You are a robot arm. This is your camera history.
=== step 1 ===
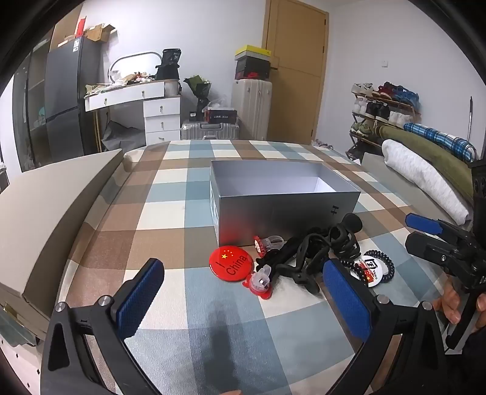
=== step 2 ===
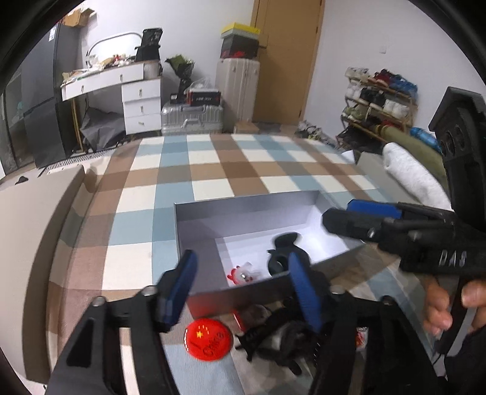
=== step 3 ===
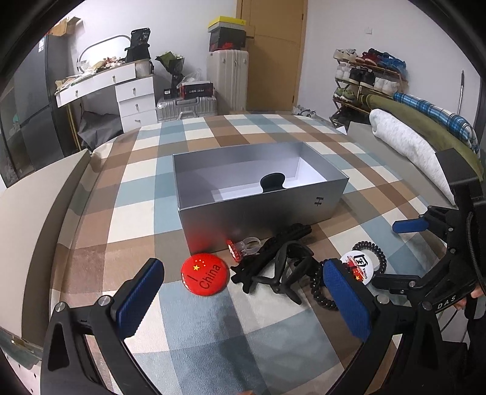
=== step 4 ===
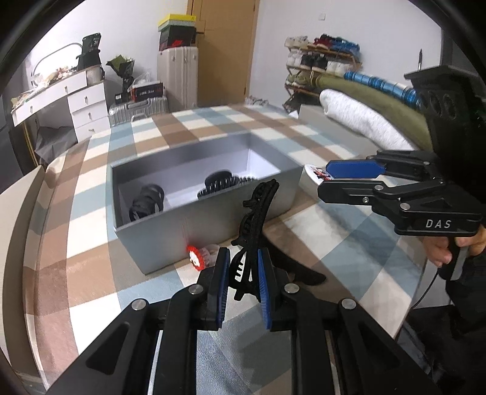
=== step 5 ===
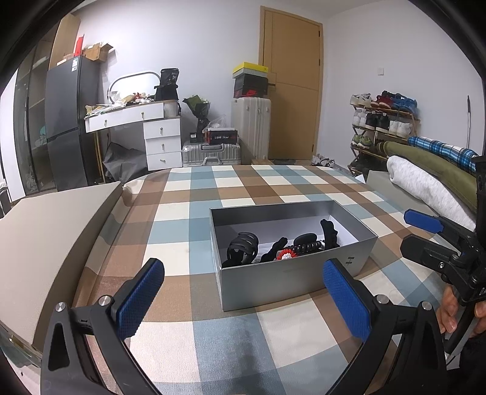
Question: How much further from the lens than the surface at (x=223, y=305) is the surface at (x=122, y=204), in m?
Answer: 0.16 m

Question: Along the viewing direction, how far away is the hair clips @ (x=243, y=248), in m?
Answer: 0.18 m

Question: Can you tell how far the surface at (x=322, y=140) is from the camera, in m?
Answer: 2.23 m

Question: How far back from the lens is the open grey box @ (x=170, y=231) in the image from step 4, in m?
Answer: 0.13 m

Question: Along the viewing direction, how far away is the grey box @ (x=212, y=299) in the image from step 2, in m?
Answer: 0.13 m

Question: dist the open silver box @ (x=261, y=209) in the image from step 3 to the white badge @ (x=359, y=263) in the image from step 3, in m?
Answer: 0.12 m

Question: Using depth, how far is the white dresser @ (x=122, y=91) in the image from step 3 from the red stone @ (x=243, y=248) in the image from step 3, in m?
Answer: 1.69 m

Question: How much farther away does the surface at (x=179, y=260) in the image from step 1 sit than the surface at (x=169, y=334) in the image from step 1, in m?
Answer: 0.07 m

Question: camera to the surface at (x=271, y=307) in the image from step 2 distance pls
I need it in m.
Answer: 0.17 m

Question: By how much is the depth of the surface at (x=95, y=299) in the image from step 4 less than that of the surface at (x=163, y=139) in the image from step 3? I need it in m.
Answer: 0.27 m

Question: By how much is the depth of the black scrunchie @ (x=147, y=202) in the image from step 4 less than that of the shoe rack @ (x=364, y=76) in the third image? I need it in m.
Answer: 0.80 m

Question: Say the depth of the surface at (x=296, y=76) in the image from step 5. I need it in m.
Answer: 1.84 m

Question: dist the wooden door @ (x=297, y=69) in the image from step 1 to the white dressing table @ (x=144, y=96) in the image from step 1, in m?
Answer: 1.79 m

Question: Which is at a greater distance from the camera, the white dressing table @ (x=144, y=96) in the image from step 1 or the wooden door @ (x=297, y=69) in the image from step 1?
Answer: the wooden door

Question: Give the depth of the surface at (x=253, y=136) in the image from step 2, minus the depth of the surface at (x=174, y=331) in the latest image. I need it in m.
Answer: 0.40 m

